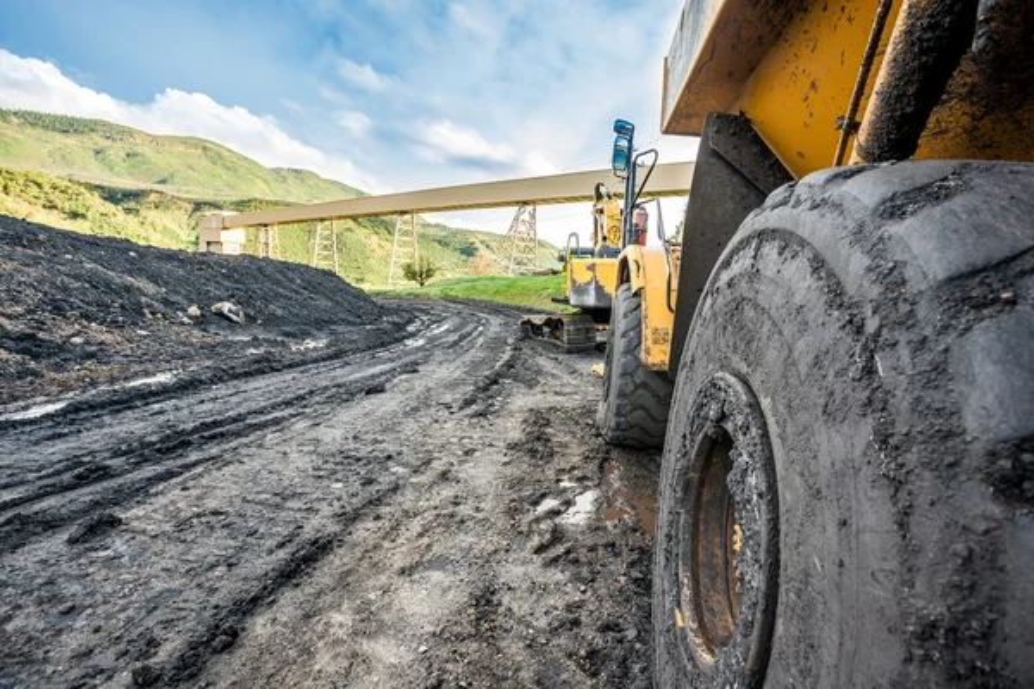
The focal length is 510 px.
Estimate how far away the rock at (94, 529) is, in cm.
237.3
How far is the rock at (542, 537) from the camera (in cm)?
239.7
